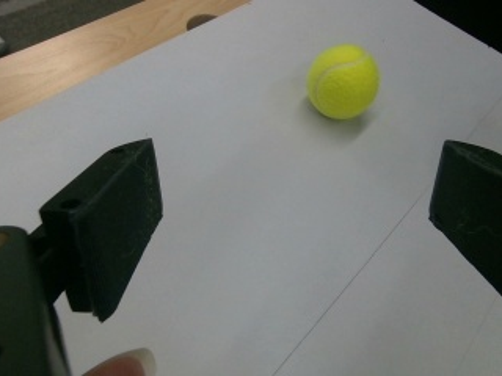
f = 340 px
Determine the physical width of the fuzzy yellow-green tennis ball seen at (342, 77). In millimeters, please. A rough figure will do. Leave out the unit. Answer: 63
